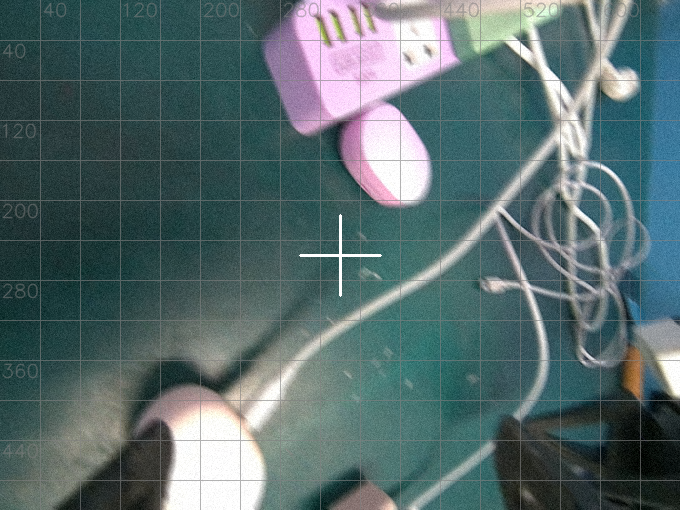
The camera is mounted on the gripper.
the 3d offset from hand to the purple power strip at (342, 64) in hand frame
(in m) right: 0.005, up: 0.081, forward: 0.111
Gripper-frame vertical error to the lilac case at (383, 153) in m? up: 0.040
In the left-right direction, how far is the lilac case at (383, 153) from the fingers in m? right: 0.028
